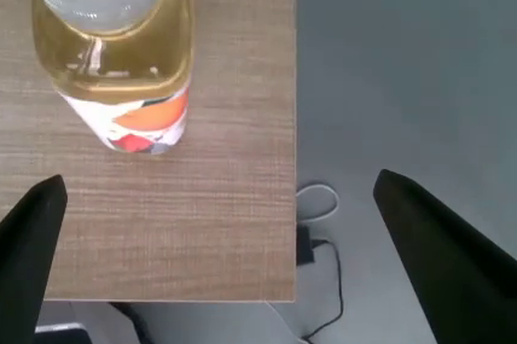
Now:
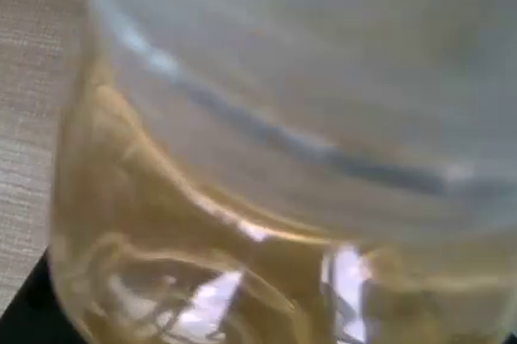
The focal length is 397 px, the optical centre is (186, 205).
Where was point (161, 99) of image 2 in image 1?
out of view
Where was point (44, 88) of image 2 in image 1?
out of view
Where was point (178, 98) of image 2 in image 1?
out of view
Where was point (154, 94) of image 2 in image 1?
out of view
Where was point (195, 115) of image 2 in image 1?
out of view
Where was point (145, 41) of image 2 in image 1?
out of view
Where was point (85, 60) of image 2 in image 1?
out of view
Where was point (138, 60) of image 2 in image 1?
out of view
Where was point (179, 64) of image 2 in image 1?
out of view
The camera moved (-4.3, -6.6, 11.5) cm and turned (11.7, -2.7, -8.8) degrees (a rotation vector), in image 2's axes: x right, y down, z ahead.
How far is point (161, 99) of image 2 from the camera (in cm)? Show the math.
In image 1: out of view, so can't triangulate
Depth: about 20.9 cm
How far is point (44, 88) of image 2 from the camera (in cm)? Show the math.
In image 1: out of view, so can't triangulate
Depth: about 22.2 cm
